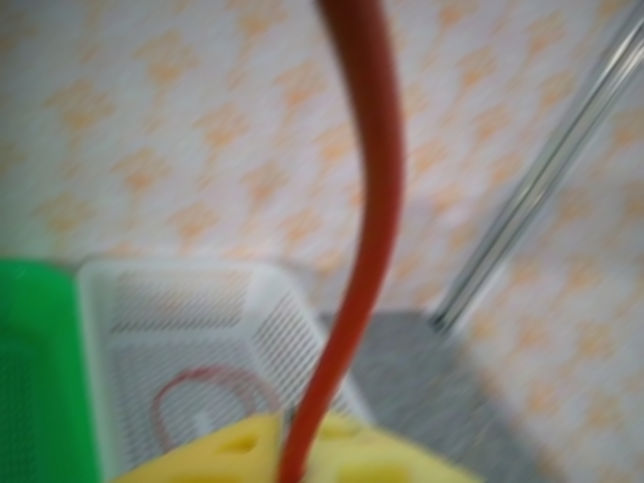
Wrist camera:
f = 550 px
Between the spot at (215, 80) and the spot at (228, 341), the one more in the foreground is the spot at (215, 80).
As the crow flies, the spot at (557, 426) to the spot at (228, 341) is 487mm.
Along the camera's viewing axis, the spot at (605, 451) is 749mm out.
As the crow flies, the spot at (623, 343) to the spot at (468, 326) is 263mm.
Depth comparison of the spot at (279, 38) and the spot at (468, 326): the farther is the spot at (468, 326).
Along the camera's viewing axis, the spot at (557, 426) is 809mm out.
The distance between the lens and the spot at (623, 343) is 732mm.
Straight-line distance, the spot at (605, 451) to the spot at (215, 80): 682mm.
